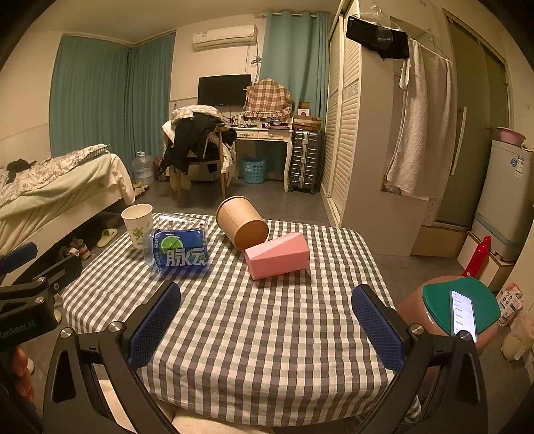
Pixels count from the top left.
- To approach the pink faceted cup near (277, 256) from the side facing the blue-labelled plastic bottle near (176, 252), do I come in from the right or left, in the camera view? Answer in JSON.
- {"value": "left"}
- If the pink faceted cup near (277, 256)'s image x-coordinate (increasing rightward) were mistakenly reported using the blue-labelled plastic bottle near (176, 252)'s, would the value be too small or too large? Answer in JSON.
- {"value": "too small"}
